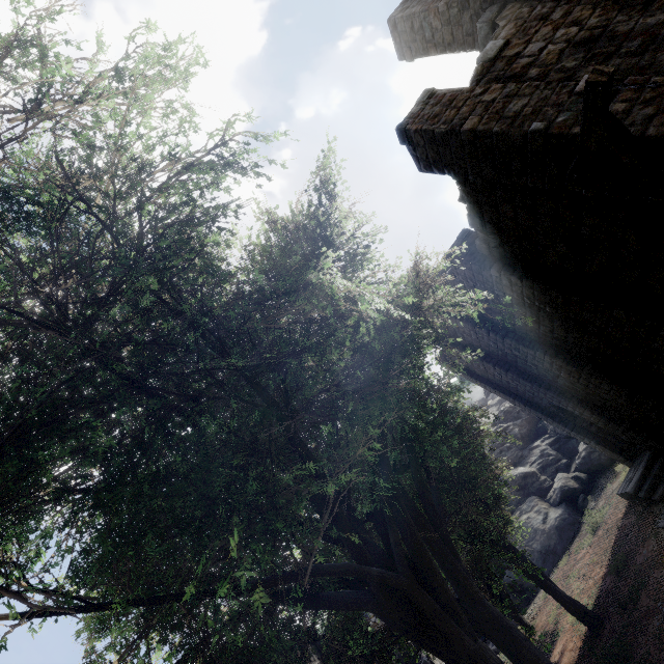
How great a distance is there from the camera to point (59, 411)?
2555 millimetres

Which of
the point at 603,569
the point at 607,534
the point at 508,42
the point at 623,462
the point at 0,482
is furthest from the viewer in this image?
the point at 623,462

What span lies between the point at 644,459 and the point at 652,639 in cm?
921

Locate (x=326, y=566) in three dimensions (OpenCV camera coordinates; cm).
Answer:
(-6, 268, 378)

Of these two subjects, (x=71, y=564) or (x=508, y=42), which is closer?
(x=71, y=564)

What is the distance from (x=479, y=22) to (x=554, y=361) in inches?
452

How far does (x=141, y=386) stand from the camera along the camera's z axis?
9.74ft

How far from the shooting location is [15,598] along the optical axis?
6.87 feet

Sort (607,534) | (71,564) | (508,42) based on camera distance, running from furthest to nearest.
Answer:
(607,534) > (508,42) > (71,564)

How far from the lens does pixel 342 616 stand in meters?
7.95

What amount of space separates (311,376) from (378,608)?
3056mm

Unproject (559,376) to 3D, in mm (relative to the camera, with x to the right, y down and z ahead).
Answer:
(10305, 1995, 15023)

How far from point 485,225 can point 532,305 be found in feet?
12.9

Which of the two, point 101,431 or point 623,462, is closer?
point 101,431

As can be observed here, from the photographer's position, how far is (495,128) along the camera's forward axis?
6.39m

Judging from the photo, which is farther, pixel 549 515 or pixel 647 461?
pixel 549 515

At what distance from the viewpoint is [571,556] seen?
20.1 meters

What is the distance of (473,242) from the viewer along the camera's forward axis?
1141 centimetres

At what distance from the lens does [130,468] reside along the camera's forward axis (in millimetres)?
2797

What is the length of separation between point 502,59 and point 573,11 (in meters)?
1.54

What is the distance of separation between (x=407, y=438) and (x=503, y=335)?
10075mm

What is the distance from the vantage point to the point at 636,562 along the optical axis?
39.4 feet

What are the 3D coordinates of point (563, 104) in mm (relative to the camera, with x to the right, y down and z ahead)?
(4117, -4043, 5895)
